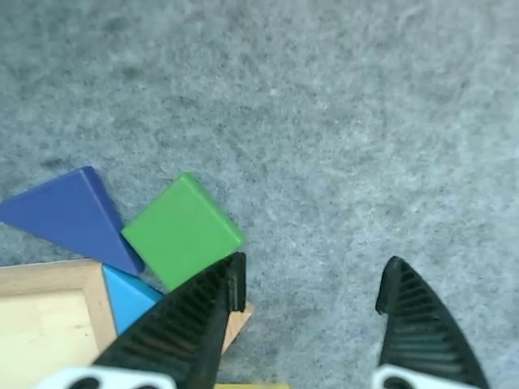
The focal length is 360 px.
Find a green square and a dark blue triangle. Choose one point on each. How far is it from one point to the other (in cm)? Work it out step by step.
Green square: at (182, 234), depth: about 13.8 cm
Dark blue triangle: at (69, 211), depth: about 14.1 cm
Gap in the image plane: about 4.5 cm
Depth gap = 14.1 - 13.8 = 0.3 cm
Straight-line distance = sqrt(gap in the image plane^2 + depth gap^2) = sqrt(4.5^2 + 0.3^2) = 4.5 cm
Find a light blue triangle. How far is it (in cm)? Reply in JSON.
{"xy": [132, 296], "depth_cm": 14.8}
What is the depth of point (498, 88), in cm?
13.0
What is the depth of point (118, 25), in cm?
13.5
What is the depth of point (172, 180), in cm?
14.6
